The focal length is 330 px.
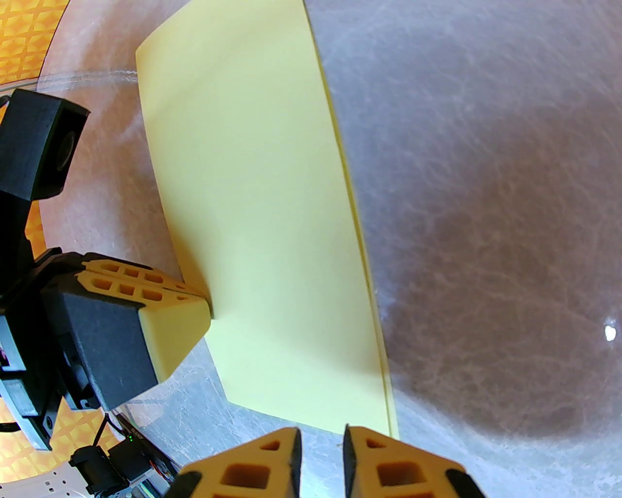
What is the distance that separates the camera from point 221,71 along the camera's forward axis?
0.101 meters

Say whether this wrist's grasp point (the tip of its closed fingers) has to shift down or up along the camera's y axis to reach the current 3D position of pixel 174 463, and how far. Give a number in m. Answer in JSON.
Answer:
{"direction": "down", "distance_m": 0.202}

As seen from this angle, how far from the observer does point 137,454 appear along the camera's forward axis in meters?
0.370

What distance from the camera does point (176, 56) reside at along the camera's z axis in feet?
0.369

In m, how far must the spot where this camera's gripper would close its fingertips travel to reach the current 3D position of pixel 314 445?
0.050

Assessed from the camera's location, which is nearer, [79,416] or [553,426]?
[553,426]

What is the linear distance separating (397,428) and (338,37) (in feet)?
0.412

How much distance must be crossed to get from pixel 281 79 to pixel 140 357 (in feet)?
0.375

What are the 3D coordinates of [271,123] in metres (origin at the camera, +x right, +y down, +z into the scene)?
(-0.014, -0.045, 0.095)

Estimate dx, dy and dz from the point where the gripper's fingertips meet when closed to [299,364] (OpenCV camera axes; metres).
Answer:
(-0.008, -0.012, 0.029)

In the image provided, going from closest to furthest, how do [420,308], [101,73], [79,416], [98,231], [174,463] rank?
1. [420,308]
2. [101,73]
3. [98,231]
4. [174,463]
5. [79,416]

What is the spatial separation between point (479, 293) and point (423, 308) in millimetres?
17

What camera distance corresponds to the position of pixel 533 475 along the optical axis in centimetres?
7.2

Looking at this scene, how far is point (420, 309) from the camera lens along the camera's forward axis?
8.5 cm

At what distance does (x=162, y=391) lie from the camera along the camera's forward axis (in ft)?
0.736

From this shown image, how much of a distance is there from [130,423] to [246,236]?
0.439 metres

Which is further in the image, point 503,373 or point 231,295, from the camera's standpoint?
point 231,295

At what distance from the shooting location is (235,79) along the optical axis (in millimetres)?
98

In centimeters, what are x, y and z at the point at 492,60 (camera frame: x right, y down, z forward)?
(4.1, -4.8, 5.5)

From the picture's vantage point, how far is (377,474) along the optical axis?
6.5 centimetres

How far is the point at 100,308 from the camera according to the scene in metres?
0.101

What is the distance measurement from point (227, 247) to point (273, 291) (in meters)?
0.026

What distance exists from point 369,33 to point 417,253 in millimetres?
61

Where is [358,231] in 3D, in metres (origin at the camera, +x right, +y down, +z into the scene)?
(0.012, -0.010, 0.089)

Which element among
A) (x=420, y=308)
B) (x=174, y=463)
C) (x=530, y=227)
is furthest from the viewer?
(x=174, y=463)

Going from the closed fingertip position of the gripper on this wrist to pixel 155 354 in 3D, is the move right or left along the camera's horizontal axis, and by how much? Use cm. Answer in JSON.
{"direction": "left", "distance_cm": 6.6}

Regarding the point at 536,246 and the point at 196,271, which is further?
the point at 196,271
